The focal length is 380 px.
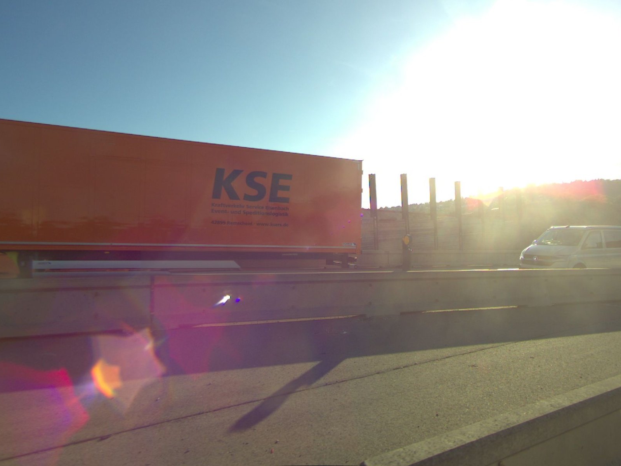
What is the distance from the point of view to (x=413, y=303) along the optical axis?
7412mm

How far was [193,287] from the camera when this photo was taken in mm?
6204

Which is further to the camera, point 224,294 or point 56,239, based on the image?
point 56,239

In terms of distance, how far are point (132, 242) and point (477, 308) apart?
8.87m

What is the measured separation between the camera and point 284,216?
12156 mm

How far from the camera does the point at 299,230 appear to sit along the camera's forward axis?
40.5 ft

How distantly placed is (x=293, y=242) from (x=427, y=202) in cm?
2071

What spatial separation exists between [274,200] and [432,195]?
21.2 m

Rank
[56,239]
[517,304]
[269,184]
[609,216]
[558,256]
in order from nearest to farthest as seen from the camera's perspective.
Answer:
[517,304], [56,239], [269,184], [558,256], [609,216]

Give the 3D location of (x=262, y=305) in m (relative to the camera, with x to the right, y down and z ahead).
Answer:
(-0.82, 1.19, 6.61)

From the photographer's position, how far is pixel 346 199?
12957 millimetres

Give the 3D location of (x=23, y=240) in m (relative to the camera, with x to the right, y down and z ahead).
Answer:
(-7.13, 0.17, 9.75)

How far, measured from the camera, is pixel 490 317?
272 inches

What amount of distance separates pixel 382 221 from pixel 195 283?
8.54m

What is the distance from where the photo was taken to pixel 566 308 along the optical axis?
8.05 meters

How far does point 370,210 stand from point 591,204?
38349mm

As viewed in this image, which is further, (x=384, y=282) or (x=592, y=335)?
(x=384, y=282)

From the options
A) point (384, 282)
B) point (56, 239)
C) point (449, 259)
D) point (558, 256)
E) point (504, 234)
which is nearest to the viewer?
point (384, 282)

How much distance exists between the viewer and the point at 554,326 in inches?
252

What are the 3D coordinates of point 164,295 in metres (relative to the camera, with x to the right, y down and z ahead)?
(-2.27, 0.93, 6.04)

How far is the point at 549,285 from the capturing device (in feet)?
28.6

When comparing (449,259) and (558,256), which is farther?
(449,259)

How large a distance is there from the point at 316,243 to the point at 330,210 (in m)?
1.16
